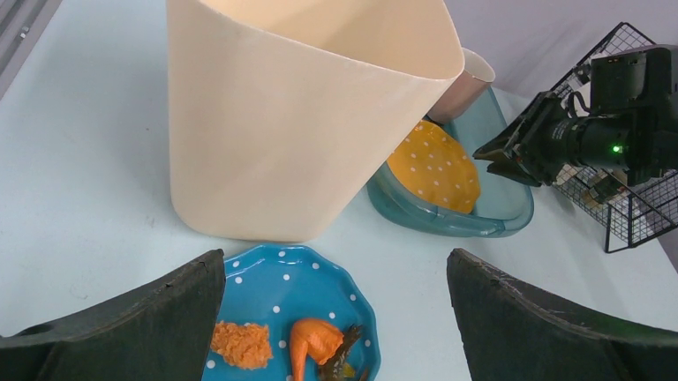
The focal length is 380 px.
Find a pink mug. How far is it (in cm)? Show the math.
Location: (475, 78)
Edges: (446, 122), (481, 58)
Apparent size = √((481 − 446)² + (122 − 58)²) = 73 px
Actual size ≈ 11.8 cm
Distance = focal length × actual size ÷ apparent size = 380 × 11.8 ÷ 73 = 61.4 cm
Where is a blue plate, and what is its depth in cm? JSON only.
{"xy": [288, 286], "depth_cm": 41.0}
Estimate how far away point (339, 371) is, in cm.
37.0
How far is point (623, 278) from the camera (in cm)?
66.2
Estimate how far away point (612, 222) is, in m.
0.74
